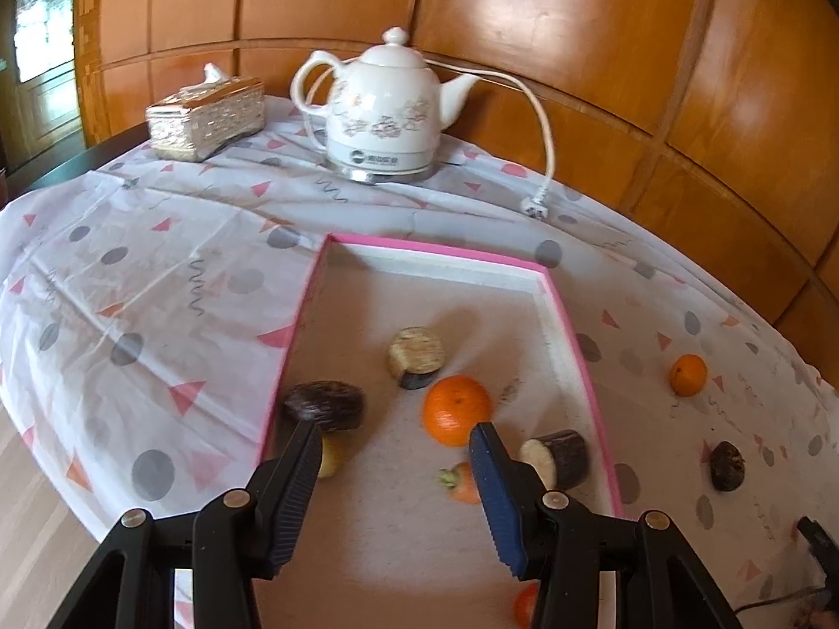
Which has more distance from the camera: the orange fruit seen at column 457, row 403 or the white teapot seen at column 388, row 108?
=> The white teapot
0.5 inches of clearance, enough for the dark brown fruit seen at column 333, row 406?
=> No
Estimate the real-world distance between the orange fruit seen at column 457, row 403 and the white teapot seen at column 388, row 108. Use inches. A rough figure will do.
=> About 13 inches
